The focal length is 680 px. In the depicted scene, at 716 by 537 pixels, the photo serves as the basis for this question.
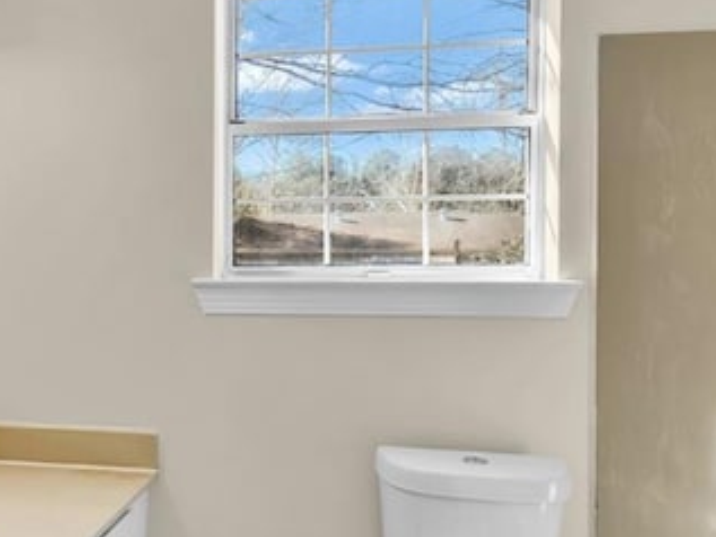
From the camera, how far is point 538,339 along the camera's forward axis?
1.79 meters

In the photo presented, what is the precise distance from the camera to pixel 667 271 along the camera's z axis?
1809 mm

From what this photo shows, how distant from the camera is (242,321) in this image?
1781 millimetres

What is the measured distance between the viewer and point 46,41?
1.79 meters

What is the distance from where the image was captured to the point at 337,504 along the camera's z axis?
70.3 inches

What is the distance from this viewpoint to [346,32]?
1952mm

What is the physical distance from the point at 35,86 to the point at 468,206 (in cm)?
125

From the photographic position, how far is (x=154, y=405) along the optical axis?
5.85ft

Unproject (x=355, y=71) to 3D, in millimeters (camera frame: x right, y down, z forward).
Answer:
(-16, -558, 1949)

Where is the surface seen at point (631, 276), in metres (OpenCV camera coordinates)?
(0.67, 0.02, 1.81)

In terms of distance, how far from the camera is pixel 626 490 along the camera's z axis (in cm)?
181

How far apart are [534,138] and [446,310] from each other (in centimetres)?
54

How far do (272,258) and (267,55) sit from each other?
1.93 feet

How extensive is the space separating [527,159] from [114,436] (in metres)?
1.36

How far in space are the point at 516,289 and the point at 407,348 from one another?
0.30m

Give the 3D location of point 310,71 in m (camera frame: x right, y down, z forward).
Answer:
(-0.14, -0.56, 1.95)

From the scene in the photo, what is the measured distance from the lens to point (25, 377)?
1.78 meters

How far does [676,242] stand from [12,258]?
68.5 inches
